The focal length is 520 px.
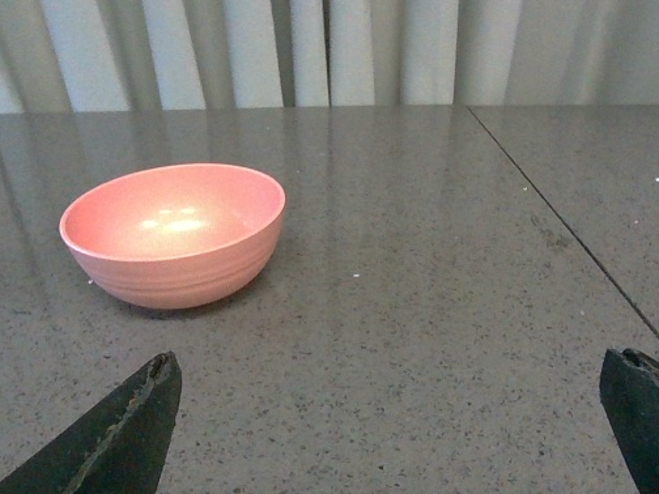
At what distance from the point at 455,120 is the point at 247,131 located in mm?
259

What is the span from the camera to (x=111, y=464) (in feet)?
0.246

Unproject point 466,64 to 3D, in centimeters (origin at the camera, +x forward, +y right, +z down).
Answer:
(72.7, 19.2, -25.6)

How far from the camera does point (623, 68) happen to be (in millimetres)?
718

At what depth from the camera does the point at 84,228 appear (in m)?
0.330

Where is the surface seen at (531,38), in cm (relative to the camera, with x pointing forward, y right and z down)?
(69.6, 27.2, -28.1)

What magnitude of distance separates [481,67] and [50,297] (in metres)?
0.605

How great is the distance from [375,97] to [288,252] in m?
0.427

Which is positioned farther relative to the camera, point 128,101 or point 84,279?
point 128,101

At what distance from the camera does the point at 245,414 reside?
0.248m

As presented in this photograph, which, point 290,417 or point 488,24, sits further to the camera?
point 488,24

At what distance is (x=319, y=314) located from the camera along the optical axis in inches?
12.43

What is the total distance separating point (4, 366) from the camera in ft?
0.915

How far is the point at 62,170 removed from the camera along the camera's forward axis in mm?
535

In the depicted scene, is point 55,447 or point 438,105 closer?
point 55,447

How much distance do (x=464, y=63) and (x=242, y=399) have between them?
0.623 meters

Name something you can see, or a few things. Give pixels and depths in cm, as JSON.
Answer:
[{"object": "bowl", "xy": [173, 234], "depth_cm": 38.9}]

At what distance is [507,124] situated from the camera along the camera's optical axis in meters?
0.639
